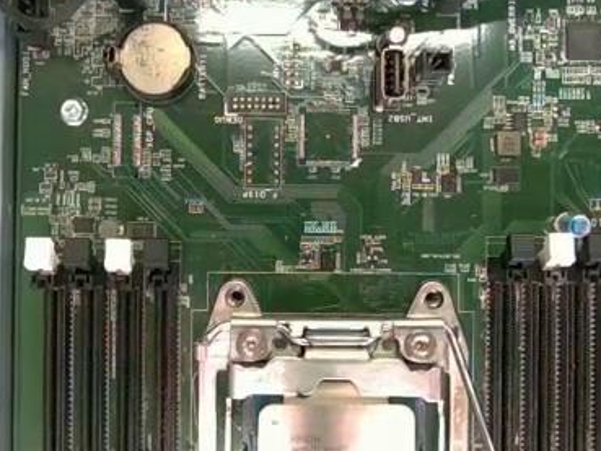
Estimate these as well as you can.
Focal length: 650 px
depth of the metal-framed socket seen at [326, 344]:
177 millimeters
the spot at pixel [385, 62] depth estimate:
176 millimeters
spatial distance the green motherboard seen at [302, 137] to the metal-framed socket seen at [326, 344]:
58 millimeters
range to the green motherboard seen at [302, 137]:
184 millimeters
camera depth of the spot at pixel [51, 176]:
181 millimeters
